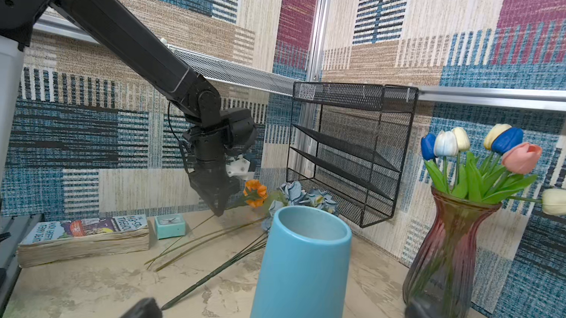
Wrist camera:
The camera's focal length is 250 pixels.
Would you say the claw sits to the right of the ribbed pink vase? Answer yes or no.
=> no
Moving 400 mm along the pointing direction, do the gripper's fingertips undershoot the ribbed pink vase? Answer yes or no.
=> no
